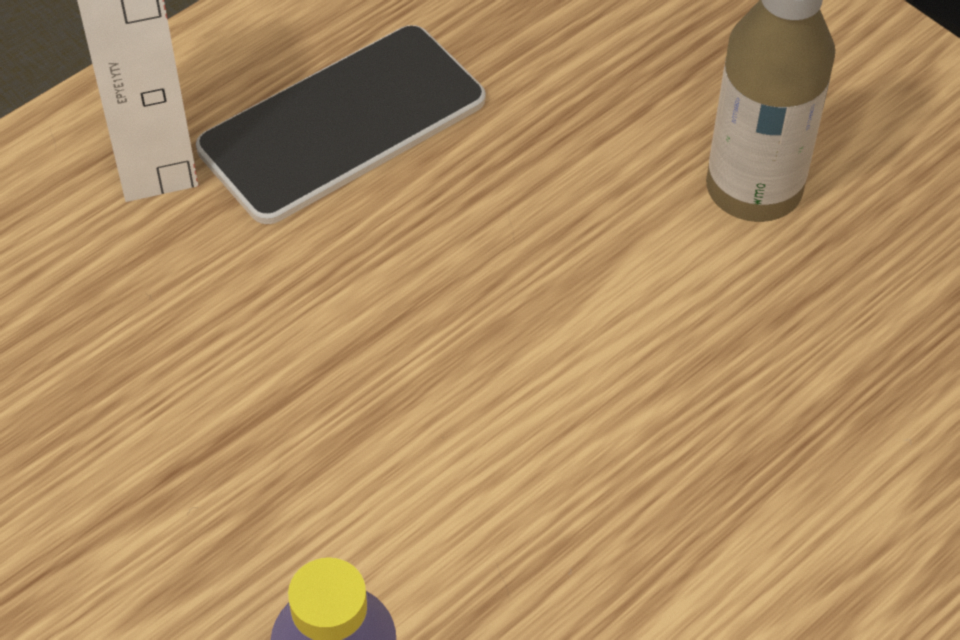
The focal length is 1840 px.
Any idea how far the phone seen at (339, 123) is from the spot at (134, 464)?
~23.5 cm
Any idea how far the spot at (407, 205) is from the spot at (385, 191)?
~1.6 cm
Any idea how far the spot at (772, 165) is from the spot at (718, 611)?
~24.1 cm
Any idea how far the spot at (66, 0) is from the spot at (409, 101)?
~129.1 cm
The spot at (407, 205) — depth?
~100.3 cm
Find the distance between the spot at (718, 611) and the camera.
~86.1 cm
